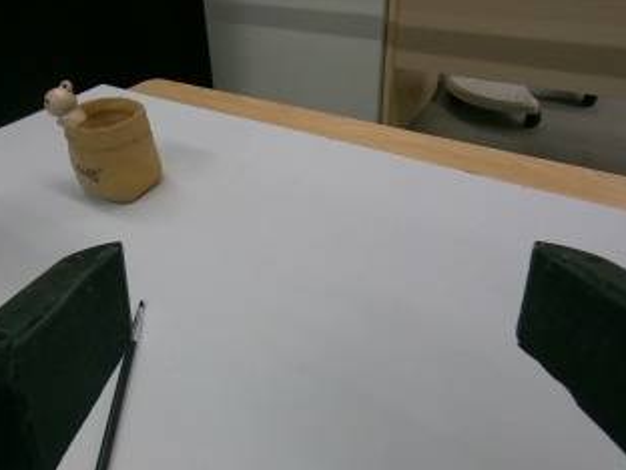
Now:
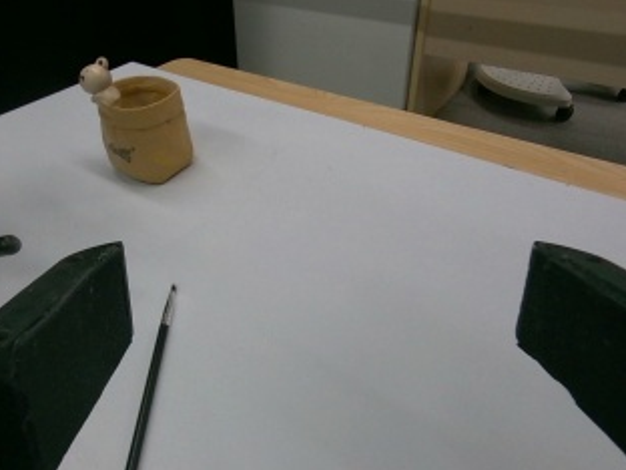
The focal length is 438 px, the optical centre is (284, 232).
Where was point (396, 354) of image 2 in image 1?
[360, 358]
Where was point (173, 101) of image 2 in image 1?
[138, 120]
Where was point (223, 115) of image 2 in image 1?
[193, 133]
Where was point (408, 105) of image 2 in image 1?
[382, 117]
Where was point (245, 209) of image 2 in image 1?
[214, 224]
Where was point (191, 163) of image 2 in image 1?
[160, 181]
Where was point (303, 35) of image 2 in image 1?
[276, 52]
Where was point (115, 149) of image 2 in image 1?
[82, 170]
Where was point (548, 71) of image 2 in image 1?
[513, 79]
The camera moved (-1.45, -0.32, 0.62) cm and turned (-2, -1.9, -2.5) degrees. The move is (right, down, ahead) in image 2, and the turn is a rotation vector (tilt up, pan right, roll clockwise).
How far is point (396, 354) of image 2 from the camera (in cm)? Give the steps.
Same point in image 1: (360, 358)
Lens distortion: small
Corrected for the turn = (360, 358) rotated by (2, 1.9, 2.5) degrees = (369, 346)
Disparity in x = 369 − 396 = -27 px
Pixels from centre = 369 − 284 = 85 px
Depth = (focal length × move right − pixels from centre × move ahead) / disparity = (438 × (-1.45) − 85 × 0.62) / (-27) = (-635.1 − 52.7) / (-27) = -687.8 / (-27) = 25.5 cm
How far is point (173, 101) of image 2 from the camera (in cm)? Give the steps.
Same point in image 1: (138, 120)
Lens distortion: small
Corrected for the turn = (138, 120) rotated by (2, 1.9, 2.5) degrees = (158, 99)
Disparity in x = 158 − 173 = -15 px
Pixels from centre = 158 − 284 = -126 px
Depth = (focal length × move right − pixels from centre × move ahead) / disparity = (438 × (-1.45) − (-126) × 0.62) / (-15) = (-635.1 − (-78.12)) / (-15) = -556.98 / (-15) = 37.1 cm
